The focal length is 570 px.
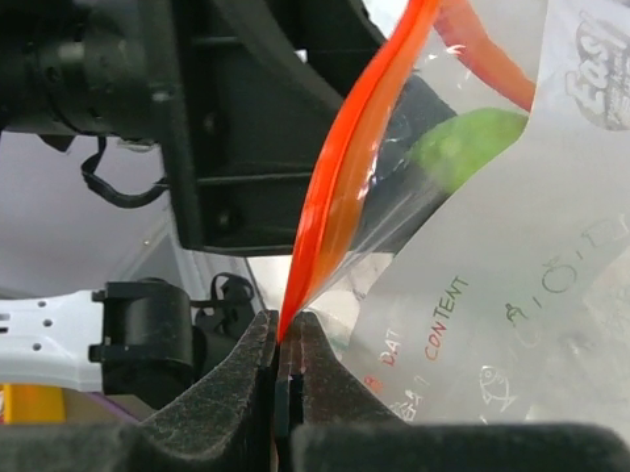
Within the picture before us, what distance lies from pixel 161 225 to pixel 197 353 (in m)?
0.304

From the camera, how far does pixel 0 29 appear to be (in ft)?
0.680

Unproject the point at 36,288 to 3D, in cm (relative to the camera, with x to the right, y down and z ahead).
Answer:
(-36.5, 6.9, 74.1)

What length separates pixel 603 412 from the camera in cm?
30.9

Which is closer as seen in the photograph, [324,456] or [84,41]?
[324,456]

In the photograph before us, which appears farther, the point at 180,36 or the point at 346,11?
the point at 346,11

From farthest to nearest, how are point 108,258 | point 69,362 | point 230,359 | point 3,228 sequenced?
point 108,258 > point 3,228 > point 69,362 > point 230,359

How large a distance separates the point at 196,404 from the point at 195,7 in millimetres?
113

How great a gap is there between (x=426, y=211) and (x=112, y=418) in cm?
59.0

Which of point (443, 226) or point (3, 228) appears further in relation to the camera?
point (3, 228)

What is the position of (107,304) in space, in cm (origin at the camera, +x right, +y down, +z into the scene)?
(-15.6, 5.1, 42.4)

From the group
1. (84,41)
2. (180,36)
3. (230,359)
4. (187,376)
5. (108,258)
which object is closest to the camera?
(230,359)

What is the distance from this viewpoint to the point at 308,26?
0.226 metres

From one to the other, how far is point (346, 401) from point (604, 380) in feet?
0.926

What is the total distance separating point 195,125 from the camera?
0.528ft

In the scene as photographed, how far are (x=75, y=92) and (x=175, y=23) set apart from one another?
0.074 m

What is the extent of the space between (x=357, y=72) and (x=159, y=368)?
11.01 inches

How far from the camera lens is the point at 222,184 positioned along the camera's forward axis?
0.556 ft

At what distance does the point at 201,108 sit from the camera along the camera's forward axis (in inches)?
6.41

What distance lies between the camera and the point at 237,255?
6.95 inches

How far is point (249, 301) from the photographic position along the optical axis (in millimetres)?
542

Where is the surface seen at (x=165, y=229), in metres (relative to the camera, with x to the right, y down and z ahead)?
(-0.188, -0.008, 0.714)

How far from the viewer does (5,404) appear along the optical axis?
2.239 feet
